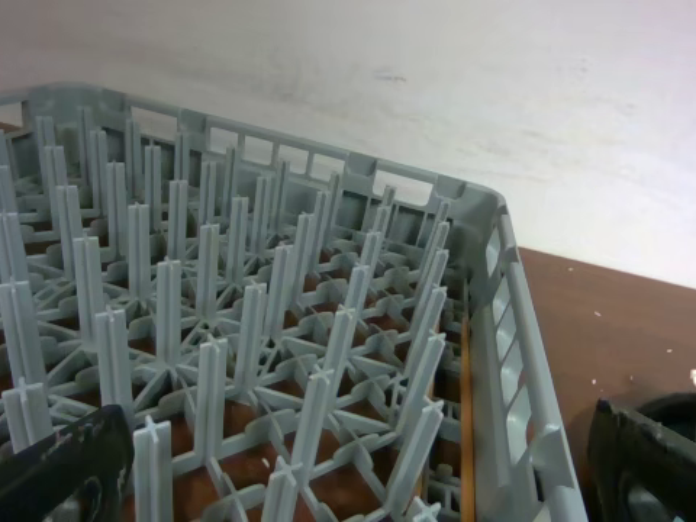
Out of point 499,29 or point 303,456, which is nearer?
point 303,456

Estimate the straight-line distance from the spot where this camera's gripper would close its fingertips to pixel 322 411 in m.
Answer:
0.134

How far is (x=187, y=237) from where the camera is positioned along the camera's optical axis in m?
0.466

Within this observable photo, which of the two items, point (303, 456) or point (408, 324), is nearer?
point (303, 456)

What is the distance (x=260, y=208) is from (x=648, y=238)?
49.8cm

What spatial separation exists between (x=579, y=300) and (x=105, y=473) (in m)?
0.536

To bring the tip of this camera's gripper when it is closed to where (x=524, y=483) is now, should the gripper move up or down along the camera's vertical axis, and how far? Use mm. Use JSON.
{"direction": "down", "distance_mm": 68}

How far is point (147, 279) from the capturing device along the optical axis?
1.167 feet

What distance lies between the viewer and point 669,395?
0.405m

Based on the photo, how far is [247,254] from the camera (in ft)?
1.449

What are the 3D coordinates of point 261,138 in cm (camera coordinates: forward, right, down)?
(51.4, -9.3, -13.3)

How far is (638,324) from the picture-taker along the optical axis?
506 millimetres

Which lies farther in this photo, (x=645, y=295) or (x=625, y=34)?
(x=645, y=295)

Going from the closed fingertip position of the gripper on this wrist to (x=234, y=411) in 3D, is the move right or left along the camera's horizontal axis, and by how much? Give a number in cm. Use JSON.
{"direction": "left", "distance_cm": 7.3}

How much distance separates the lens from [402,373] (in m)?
0.340

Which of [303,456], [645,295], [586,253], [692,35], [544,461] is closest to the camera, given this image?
[544,461]

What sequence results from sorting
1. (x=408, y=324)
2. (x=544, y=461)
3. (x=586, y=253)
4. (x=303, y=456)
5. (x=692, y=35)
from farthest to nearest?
(x=586, y=253), (x=692, y=35), (x=408, y=324), (x=303, y=456), (x=544, y=461)

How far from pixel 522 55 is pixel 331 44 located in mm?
219

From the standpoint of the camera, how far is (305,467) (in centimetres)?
24.3

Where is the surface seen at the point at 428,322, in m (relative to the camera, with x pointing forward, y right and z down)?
(0.316, 0.054, 0.041)

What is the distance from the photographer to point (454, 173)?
23.43 inches

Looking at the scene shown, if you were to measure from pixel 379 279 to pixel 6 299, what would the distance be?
29.1 cm

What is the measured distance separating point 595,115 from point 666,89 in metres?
0.078

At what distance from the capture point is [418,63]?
0.543 metres

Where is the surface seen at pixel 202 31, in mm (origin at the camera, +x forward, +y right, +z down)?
(562, -173, -273)

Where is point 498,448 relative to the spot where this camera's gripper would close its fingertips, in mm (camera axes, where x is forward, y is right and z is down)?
(154, 78, 67)

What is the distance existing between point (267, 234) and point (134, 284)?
159 millimetres
